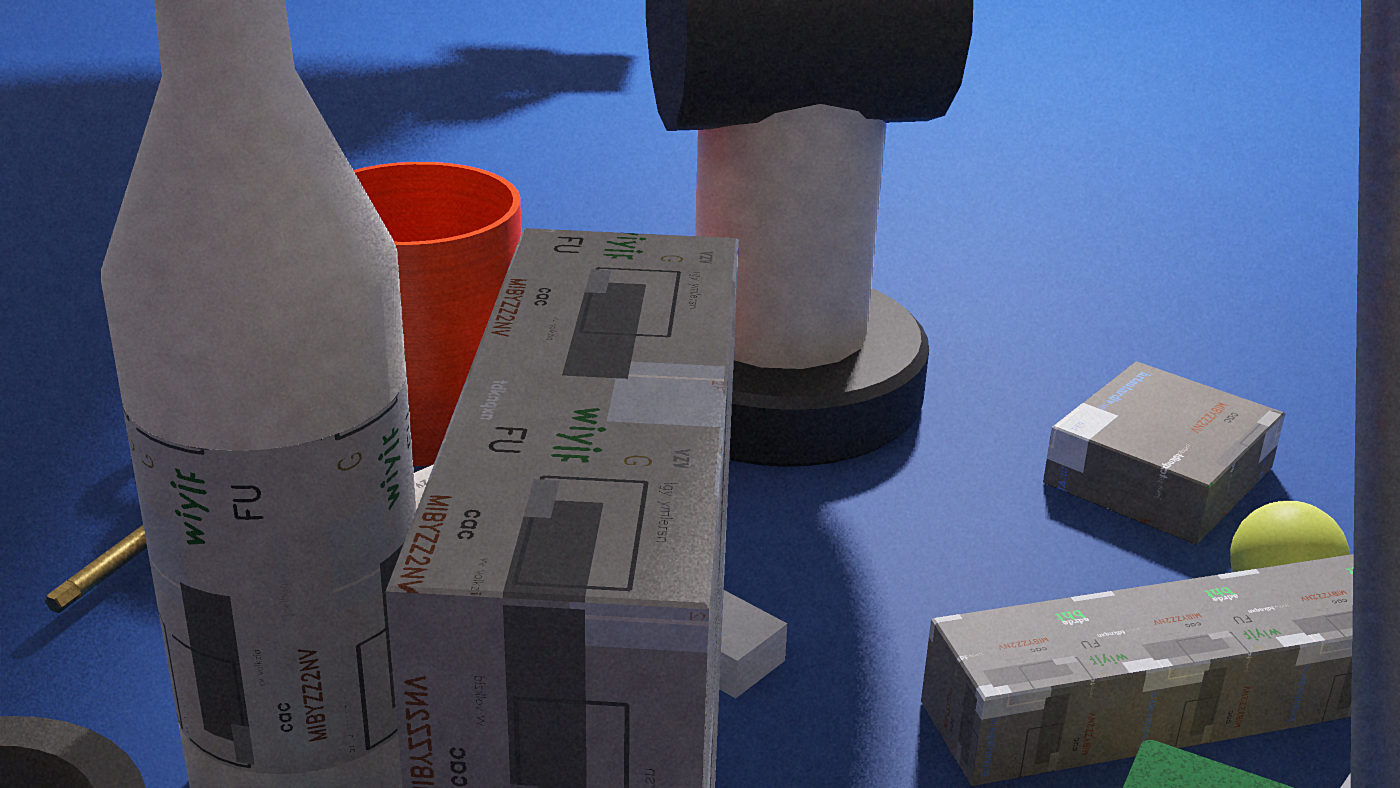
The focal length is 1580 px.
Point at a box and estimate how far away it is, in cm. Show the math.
Pixel: (1163, 450)
Opposite edges: (1064, 417), (1255, 483)
Span in the image = sqrt((1255 - 1064)**2 + (483 - 417)**2) = 202 px
Actual span ~ 8.6 cm
Depth = focal length * actual span / span in the image = 1580 * 8.6 / 202 = 67.3 cm
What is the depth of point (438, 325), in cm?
64.8
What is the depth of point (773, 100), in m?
0.625
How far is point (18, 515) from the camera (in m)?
0.638
